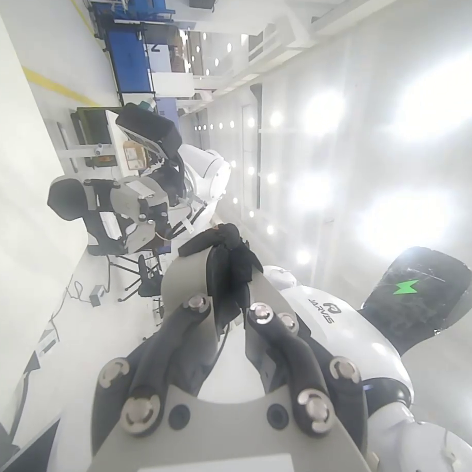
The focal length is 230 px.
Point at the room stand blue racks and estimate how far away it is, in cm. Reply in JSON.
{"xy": [132, 72], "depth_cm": 561.1}
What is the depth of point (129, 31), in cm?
519.9
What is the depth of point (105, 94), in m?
4.76
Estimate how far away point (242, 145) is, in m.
7.89
